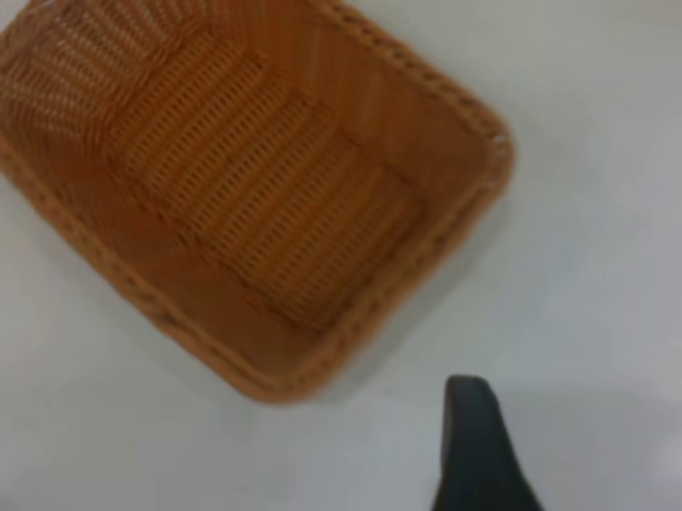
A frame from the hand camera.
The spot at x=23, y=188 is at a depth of 37.0 centimeters.
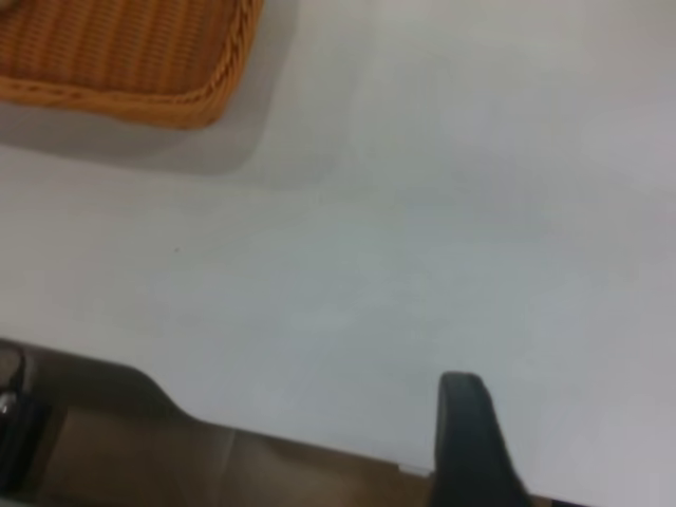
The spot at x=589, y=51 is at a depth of 51.5 centimeters.
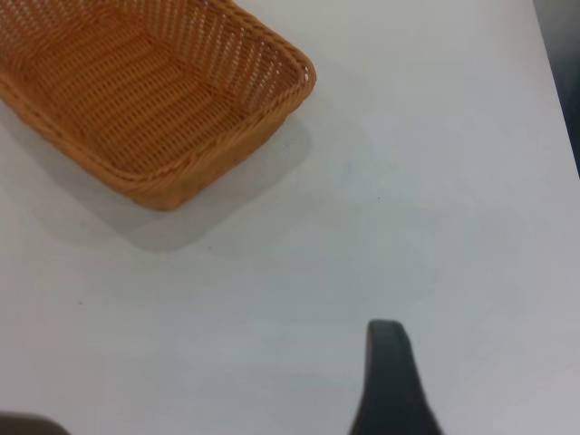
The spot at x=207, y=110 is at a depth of 53.0 centimeters.
